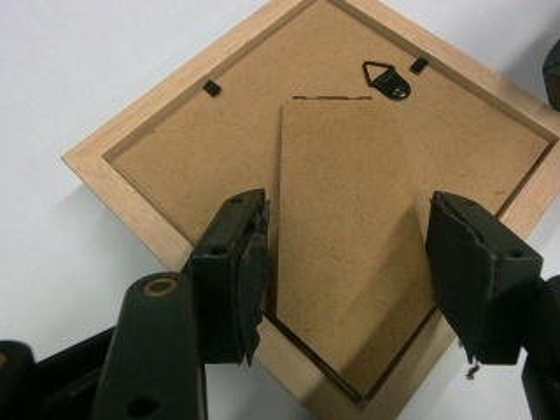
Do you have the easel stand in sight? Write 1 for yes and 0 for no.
1

